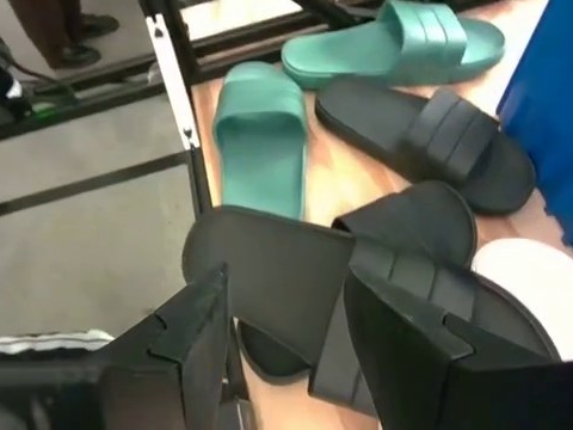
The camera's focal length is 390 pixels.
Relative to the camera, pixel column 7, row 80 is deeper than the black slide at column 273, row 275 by 17.5 centimeters.
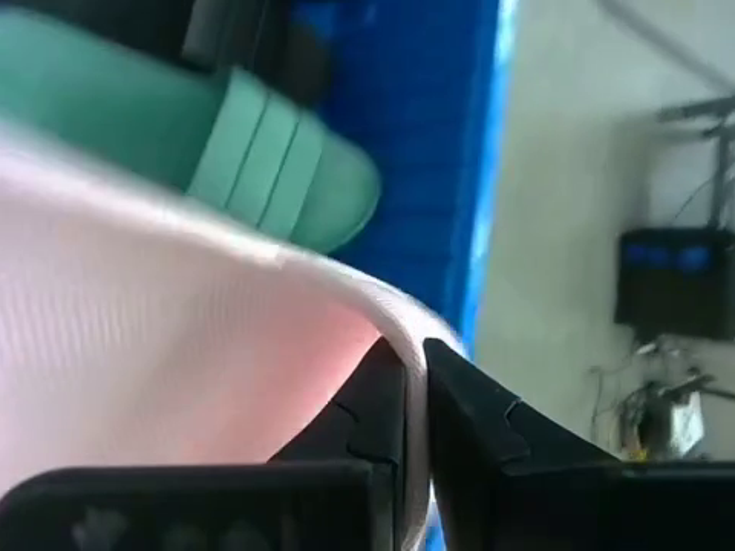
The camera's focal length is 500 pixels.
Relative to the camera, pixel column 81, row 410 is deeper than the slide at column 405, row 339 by 3.8 centimeters.
